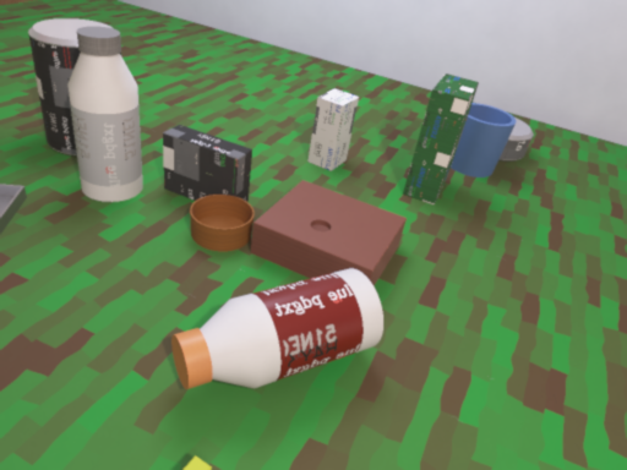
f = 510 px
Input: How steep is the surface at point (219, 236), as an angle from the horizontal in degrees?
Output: approximately 88 deg
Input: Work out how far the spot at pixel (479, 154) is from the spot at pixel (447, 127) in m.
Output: approximately 0.111 meters
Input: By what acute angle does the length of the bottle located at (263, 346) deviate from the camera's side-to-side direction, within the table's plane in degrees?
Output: approximately 29 deg
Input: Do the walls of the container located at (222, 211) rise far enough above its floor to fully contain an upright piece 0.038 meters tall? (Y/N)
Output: N
